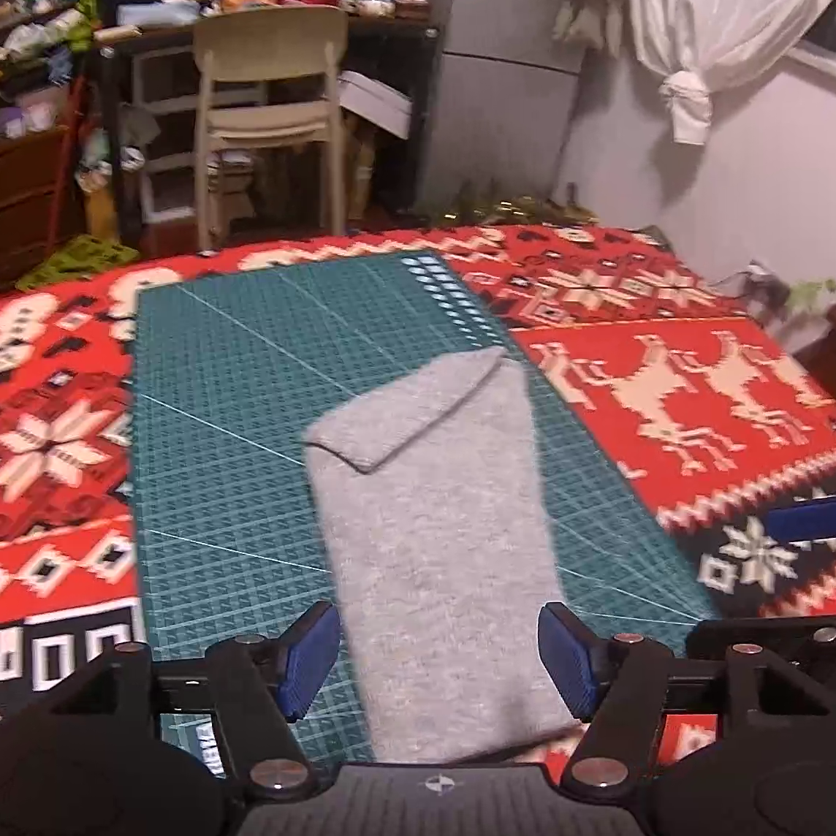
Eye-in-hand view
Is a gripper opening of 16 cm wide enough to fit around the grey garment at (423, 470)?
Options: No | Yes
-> Yes
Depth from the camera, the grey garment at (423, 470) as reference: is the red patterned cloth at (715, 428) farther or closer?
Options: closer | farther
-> farther
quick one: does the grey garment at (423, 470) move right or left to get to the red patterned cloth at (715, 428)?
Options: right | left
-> right
